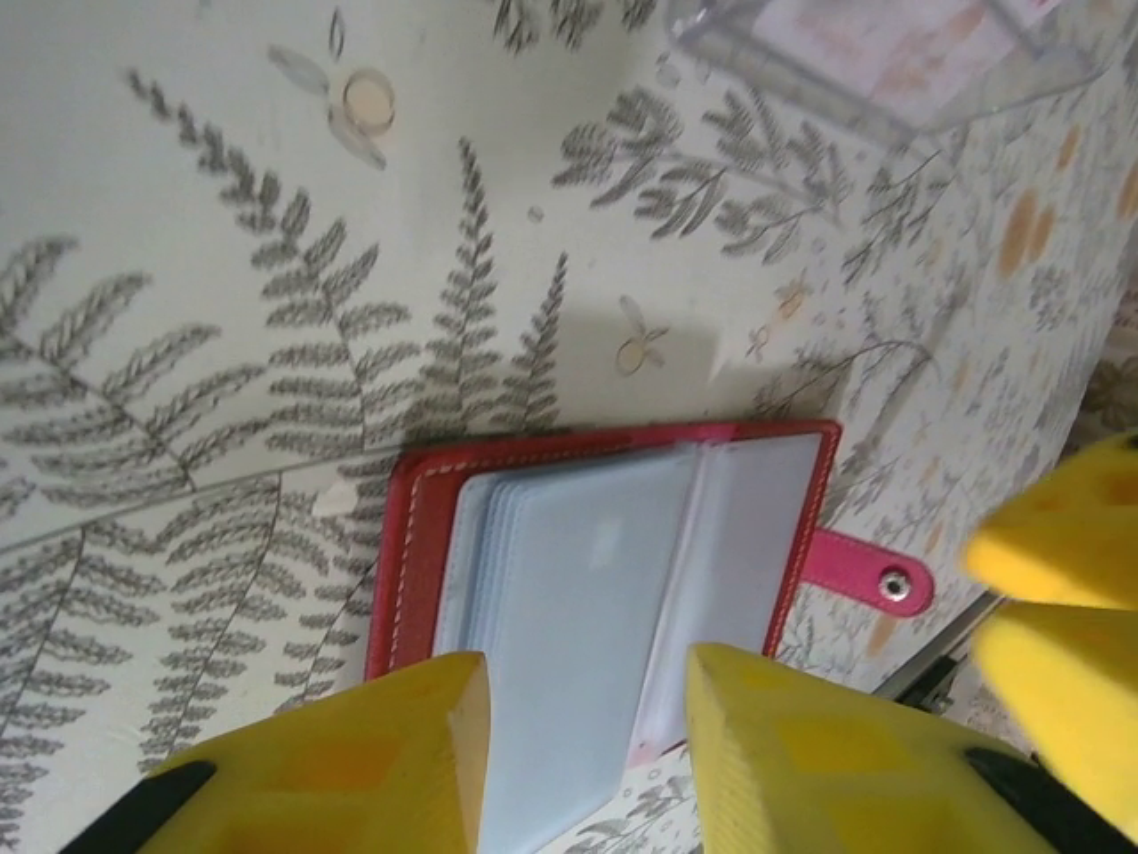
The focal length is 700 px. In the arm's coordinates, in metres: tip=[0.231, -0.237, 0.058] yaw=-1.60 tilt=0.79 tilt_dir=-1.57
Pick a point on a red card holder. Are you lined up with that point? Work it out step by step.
Red card holder: at (429, 479)
Going straight down, the gripper lands at: (432, 570)
Gap right in the picture ≈ 0.002 m
Gap up in the picture ≈ 0.017 m
Picture right, in the arm's axes = (cos(yaw), sin(yaw)) = (cos(-1.60), sin(-1.60)) = (-0.029, -1.000)
Picture up, in the arm's axes = (-sin(yaw), cos(yaw)) = (1.000, -0.029)
Move = gap right · picture right + gap up · picture up = 0.002 · (-0.029, -1.000) + 0.017 · (1.000, -0.029) = (0.017, -0.002) m
New position = tip + move = (0.231, -0.237) + (0.017, -0.002) = (0.248, -0.239) m
Length of the move = √(0.017² + (-0.002)²) = 0.017 m
Lined up (within 0.02 m)? 0.017 < 0.02, so yes
